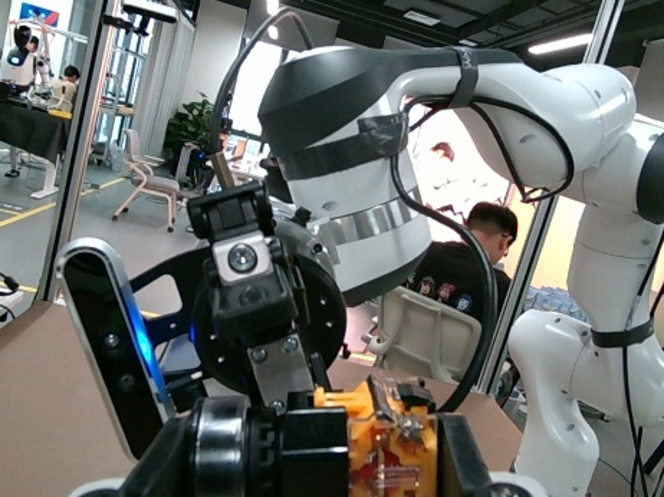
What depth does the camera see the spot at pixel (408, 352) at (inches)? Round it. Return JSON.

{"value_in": 80}

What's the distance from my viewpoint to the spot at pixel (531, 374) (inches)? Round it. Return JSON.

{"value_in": 34}

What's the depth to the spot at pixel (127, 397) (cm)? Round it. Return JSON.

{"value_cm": 23}

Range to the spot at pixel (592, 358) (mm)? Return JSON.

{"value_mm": 770}

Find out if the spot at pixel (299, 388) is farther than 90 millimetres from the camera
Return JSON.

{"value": true}

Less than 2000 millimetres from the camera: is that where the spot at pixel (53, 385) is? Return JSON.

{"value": true}

